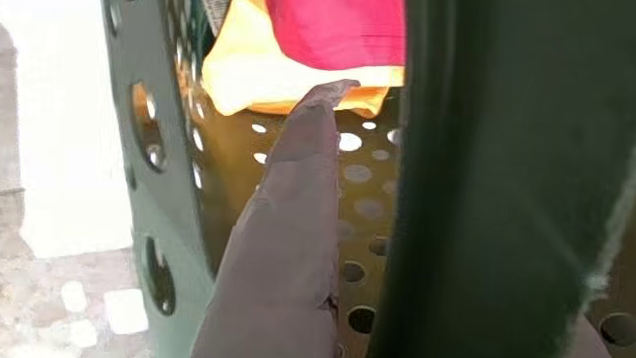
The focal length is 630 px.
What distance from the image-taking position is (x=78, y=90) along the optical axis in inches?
16.86

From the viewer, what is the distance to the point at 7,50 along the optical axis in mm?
401

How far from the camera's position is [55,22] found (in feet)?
1.312

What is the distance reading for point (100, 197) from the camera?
47.9 cm

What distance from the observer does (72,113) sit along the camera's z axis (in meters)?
0.436
